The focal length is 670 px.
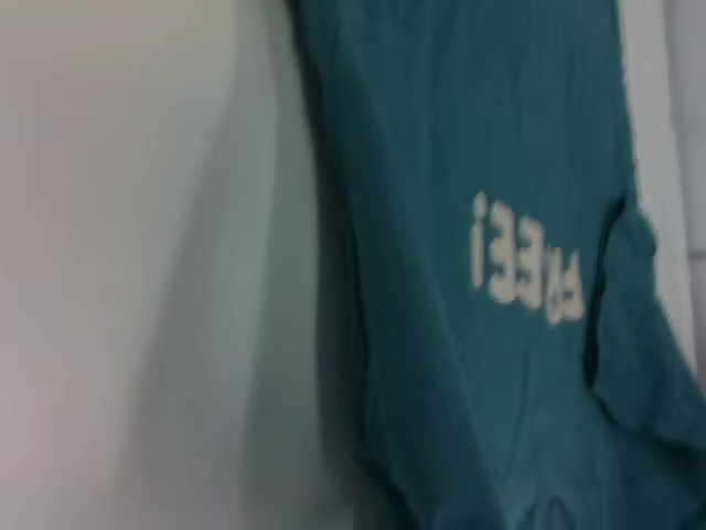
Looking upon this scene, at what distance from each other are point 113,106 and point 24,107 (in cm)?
2.5

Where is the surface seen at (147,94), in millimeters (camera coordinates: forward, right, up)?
(191, -56, 49)

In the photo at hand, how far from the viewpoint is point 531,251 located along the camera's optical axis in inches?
16.29

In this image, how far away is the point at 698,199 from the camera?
0.857 meters

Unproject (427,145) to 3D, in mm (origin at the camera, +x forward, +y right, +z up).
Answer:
(316, 38, 58)

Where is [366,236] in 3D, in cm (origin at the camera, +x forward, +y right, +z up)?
(25.5, 0.8, 1.2)

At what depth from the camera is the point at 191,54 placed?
0.205 m

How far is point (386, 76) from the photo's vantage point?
0.286 meters

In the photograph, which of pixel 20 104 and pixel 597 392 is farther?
pixel 597 392

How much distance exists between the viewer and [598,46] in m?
0.586

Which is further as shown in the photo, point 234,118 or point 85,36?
point 234,118

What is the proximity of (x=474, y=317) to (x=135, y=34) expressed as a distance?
221 millimetres

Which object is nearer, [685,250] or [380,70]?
[380,70]

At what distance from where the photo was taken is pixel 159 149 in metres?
0.194

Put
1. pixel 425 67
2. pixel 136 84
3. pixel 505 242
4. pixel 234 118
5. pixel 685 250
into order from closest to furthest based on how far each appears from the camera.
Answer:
1. pixel 136 84
2. pixel 234 118
3. pixel 425 67
4. pixel 505 242
5. pixel 685 250

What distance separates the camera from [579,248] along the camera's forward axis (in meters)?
0.492

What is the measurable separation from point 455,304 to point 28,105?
22.0 centimetres

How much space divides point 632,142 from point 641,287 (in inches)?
5.58

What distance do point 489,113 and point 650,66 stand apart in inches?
20.45

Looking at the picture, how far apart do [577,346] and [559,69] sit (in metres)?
0.201

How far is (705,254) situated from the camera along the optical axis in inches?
33.22

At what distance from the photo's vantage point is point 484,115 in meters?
0.375

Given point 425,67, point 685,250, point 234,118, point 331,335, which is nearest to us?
point 234,118
